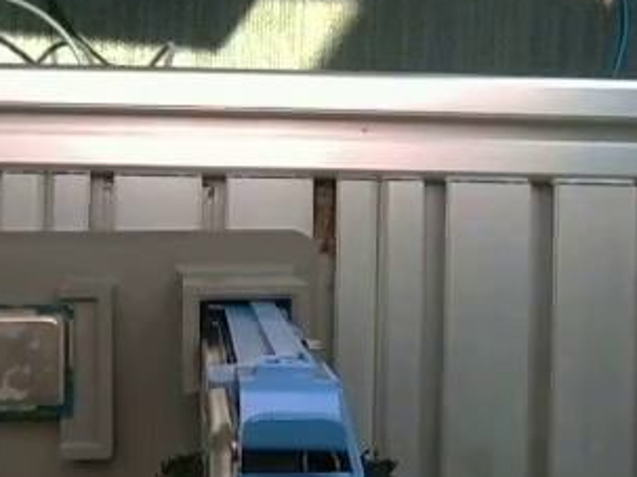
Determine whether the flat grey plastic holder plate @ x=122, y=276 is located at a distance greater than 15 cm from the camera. Yep.
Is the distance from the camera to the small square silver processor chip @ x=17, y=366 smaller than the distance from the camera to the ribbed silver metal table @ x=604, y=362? Yep.
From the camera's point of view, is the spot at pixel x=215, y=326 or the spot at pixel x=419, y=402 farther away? Farther: the spot at pixel x=419, y=402
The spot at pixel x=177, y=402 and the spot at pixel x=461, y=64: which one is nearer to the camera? Going with the spot at pixel x=177, y=402.
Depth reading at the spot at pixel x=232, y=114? It's 29.3 cm away.
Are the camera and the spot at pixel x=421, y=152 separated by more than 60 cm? Nope.
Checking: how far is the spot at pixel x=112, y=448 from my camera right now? It's 27.5 cm away.
